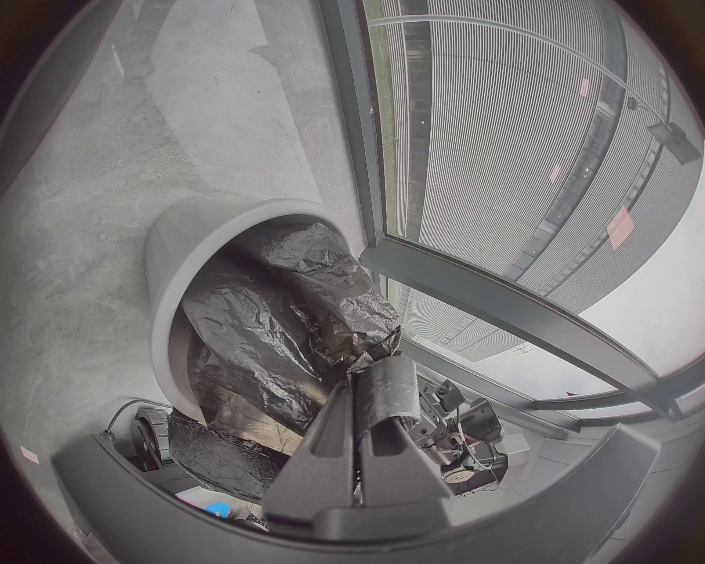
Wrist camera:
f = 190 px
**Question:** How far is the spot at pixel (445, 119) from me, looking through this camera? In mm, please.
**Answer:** 345 millimeters, roughly.

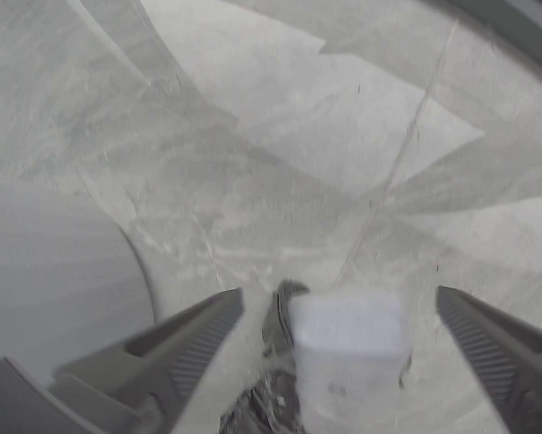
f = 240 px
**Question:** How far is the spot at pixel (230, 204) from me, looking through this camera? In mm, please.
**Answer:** 190 millimeters, roughly.

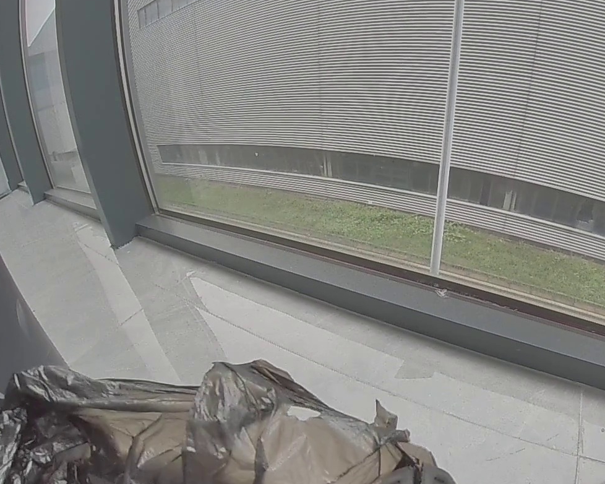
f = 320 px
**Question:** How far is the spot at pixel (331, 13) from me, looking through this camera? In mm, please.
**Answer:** 451 millimeters, roughly.

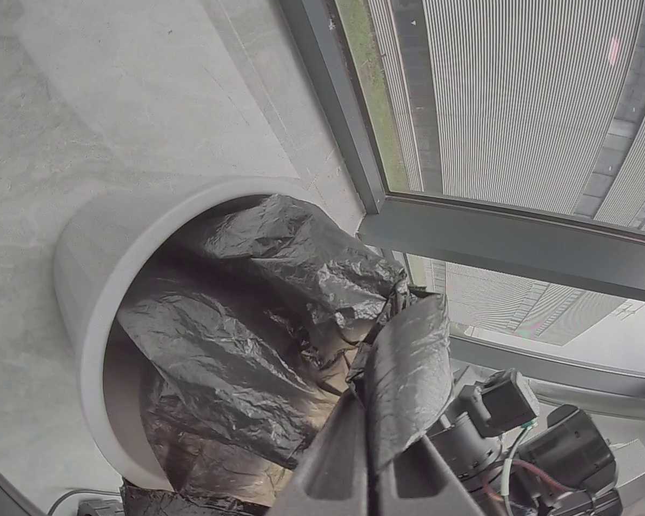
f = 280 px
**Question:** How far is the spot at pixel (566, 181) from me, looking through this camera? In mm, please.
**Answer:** 491 millimeters, roughly.

